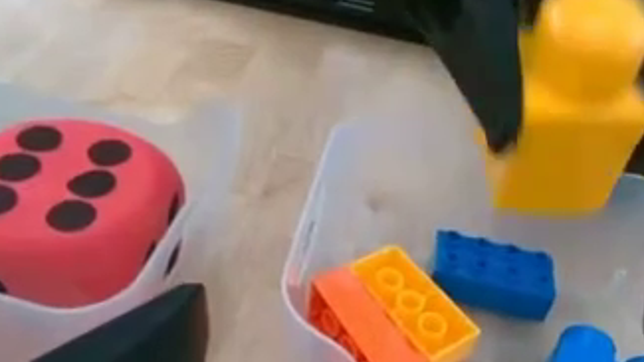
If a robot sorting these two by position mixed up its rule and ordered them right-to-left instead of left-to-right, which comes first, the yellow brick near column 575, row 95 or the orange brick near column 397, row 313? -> The yellow brick.
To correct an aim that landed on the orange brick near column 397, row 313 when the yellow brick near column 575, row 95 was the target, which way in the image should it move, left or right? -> Right.
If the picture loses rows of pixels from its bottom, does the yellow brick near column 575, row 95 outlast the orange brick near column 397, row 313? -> Yes.
